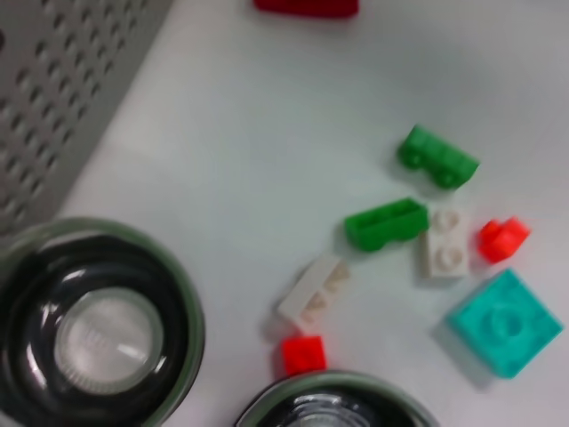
Prompt: Is the point at (391, 192) less than 600 millimetres from the camera?
Response: Yes.

Prompt: How much distance separates the camera from the point at (297, 163) in millimetres?
Response: About 239 millimetres.

Prompt: Along the viewing direction, how far away is the point at (333, 291) in millimetres?
Response: About 220 millimetres.

